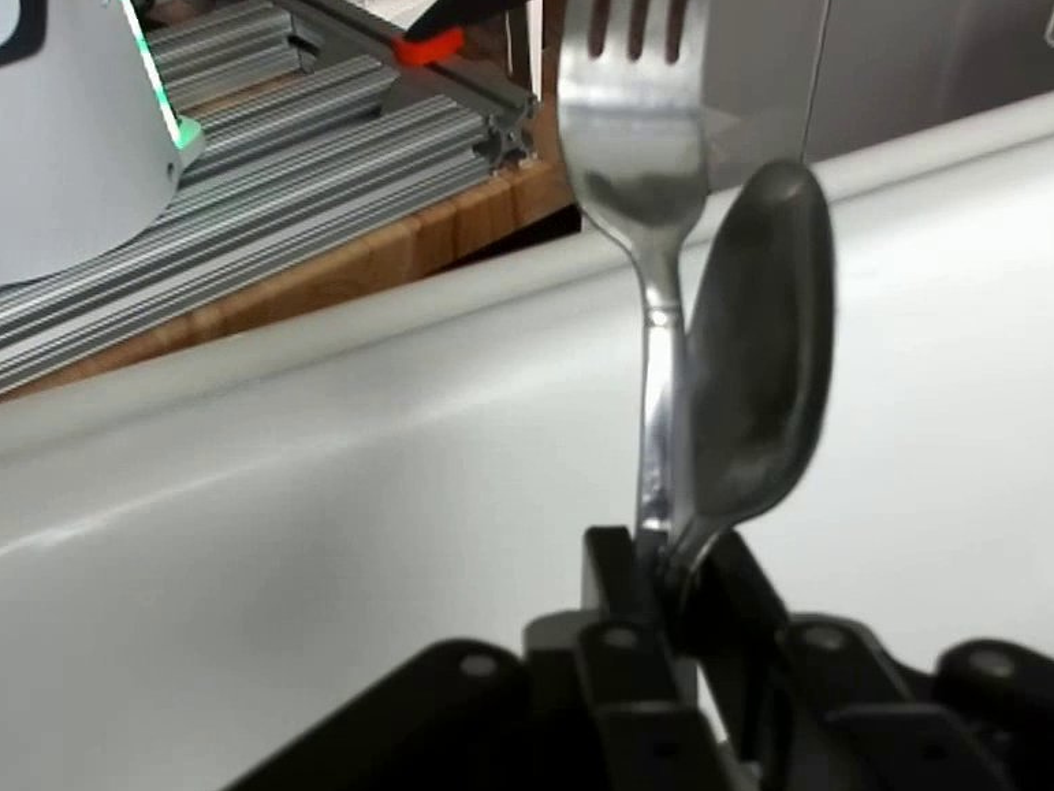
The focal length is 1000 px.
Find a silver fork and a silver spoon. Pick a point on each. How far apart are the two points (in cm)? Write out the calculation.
Silver fork: at (633, 26), depth ≈ 16.4 cm
Silver spoon: at (760, 338), depth ≈ 14.7 cm
Gap in the image plane ≈ 5.6 cm
Depth gap = 16.4 − 14.7 = 1.7 cm
Straight-line distance = √(gap in the image plane² + depth gap²) = √(5.6² + 1.7²) = 5.9 cm
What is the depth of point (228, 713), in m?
0.316
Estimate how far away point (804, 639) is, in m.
0.128
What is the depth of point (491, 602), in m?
0.346
